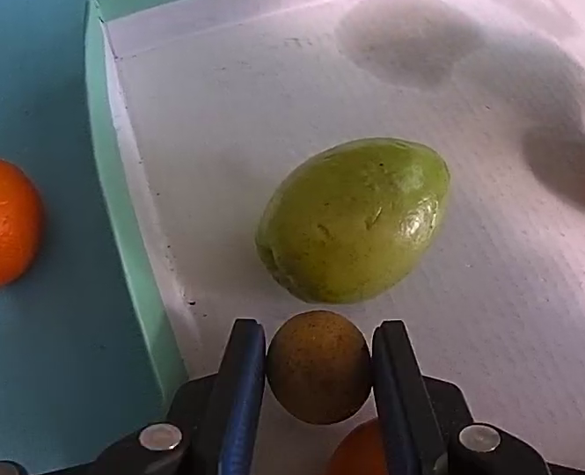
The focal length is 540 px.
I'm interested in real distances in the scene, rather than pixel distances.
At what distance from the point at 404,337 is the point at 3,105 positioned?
0.524 ft

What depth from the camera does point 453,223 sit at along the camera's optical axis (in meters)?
0.161

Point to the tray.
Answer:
(119, 136)

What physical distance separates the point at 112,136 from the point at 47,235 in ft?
0.135

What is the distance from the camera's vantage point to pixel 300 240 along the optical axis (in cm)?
12.1

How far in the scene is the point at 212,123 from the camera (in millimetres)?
171

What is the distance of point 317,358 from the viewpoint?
0.114m

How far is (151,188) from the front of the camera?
16.1 centimetres

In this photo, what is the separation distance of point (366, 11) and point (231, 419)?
165 millimetres

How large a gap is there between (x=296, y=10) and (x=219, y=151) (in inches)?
2.70

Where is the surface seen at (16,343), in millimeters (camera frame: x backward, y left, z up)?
(-140, 80, -32)

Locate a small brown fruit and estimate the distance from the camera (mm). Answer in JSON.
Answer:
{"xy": [318, 379], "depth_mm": 113}

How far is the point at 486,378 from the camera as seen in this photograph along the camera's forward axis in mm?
142

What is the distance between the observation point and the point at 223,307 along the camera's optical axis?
0.485ft

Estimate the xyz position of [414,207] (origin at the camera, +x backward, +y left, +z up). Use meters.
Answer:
(-0.125, -0.029, 0.007)

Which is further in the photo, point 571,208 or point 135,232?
point 571,208

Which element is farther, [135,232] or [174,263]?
[174,263]

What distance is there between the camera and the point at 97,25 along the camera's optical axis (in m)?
0.154

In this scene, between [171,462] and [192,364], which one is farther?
[192,364]
